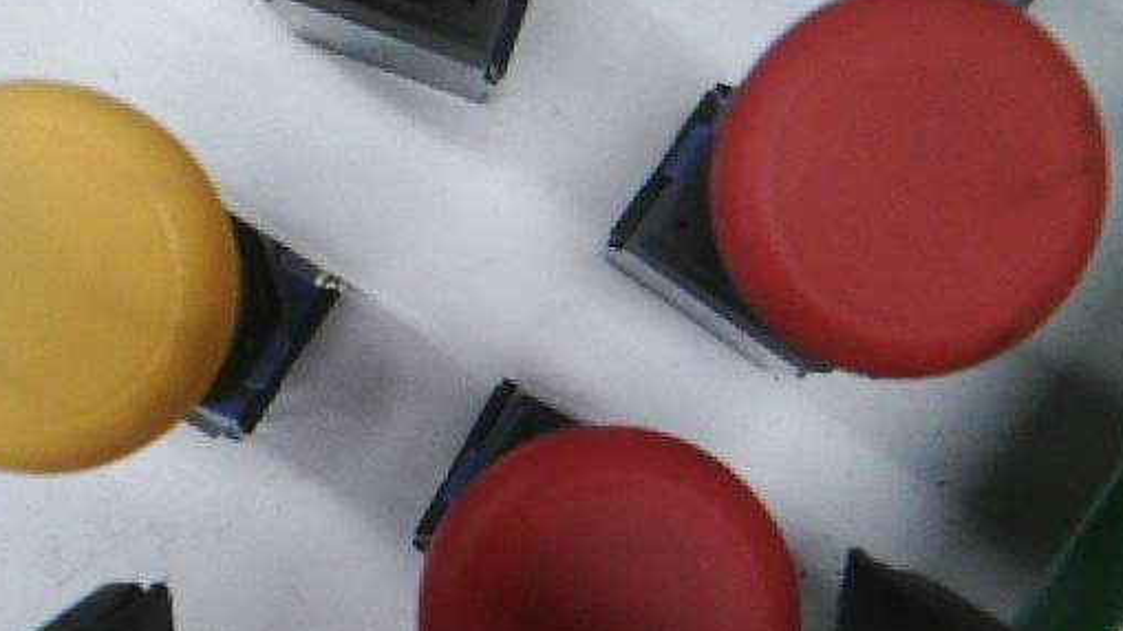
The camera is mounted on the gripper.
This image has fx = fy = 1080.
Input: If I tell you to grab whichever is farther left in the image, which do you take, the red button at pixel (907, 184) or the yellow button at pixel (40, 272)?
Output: the yellow button
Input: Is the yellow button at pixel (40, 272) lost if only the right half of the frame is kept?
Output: yes
